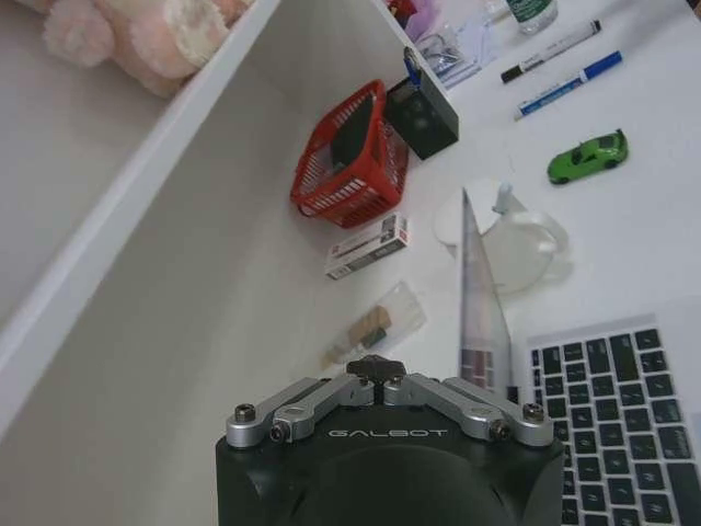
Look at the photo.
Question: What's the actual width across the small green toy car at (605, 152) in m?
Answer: 0.035 m.

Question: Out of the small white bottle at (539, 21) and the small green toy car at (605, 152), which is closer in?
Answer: The small green toy car.

